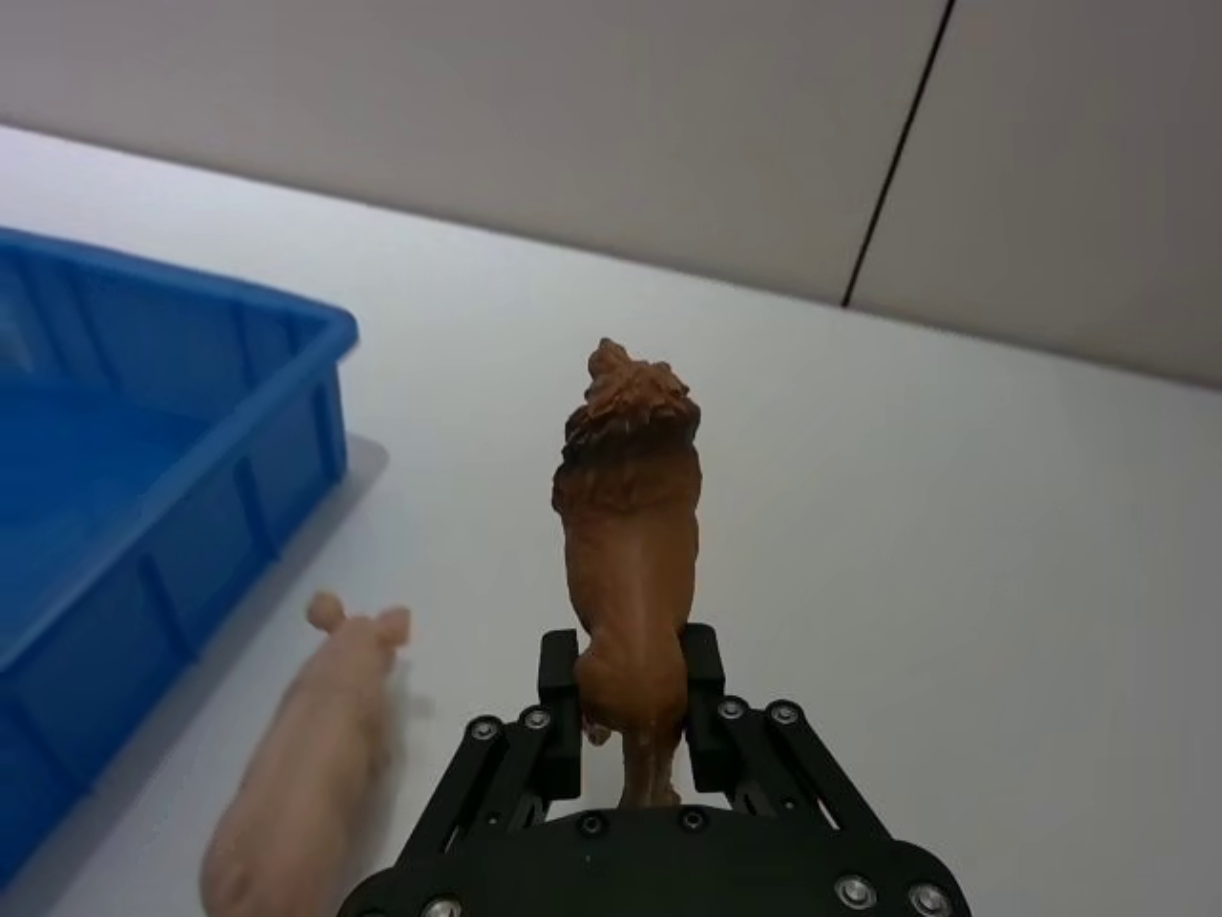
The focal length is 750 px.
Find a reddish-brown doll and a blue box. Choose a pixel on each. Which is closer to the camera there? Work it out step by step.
Reddish-brown doll: pixel (631, 545), depth ≈ 16.3 cm
Blue box: pixel (174, 497), depth ≈ 21.2 cm
Compare the depths: 16.3 < 21.2
Closer to the camera: reddish-brown doll
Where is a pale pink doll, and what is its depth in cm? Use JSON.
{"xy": [308, 767], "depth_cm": 18.0}
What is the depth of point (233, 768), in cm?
22.7
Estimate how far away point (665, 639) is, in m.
0.159
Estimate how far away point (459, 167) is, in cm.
50.3
